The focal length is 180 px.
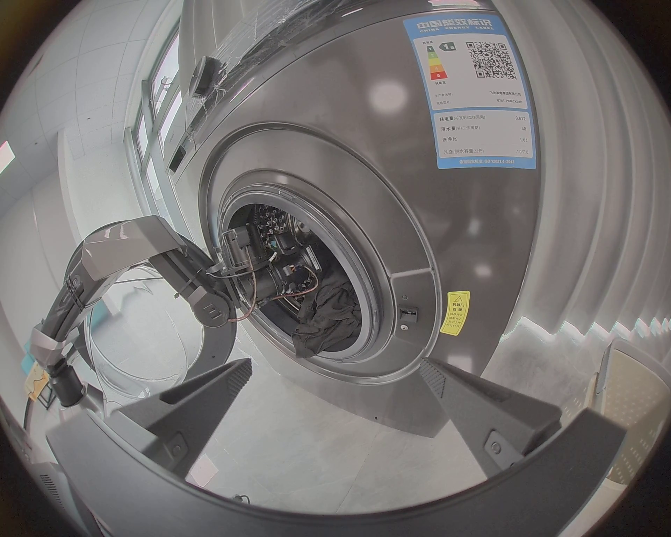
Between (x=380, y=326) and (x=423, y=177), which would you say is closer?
(x=423, y=177)

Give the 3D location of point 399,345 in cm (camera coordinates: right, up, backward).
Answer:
(8.0, -9.7, -21.1)

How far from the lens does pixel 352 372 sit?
0.315 metres

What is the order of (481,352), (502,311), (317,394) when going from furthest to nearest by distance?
(317,394), (481,352), (502,311)

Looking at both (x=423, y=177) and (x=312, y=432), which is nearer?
(x=423, y=177)

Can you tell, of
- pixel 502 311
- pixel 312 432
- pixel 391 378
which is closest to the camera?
pixel 502 311

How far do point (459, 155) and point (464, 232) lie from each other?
52 millimetres

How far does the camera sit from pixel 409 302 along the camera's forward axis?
17.2 cm

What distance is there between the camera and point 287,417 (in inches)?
18.70

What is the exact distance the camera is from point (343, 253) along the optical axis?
7.05 inches

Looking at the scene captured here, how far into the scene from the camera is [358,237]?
16.8 cm

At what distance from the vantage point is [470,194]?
0.316ft

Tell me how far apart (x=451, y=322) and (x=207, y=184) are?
384 millimetres

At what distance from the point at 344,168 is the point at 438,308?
0.147m

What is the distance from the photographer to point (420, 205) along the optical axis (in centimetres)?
11.8

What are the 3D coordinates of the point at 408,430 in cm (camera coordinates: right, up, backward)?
(18.5, -41.2, -34.6)

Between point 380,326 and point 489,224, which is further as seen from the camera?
point 380,326

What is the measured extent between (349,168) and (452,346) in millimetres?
199

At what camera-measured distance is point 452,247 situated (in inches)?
4.73

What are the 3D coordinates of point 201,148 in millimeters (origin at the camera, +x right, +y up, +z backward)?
(-199, 177, -199)

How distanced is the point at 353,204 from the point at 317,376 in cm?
40.9

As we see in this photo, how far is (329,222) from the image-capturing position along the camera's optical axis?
0.172 m

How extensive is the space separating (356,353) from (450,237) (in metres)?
0.220
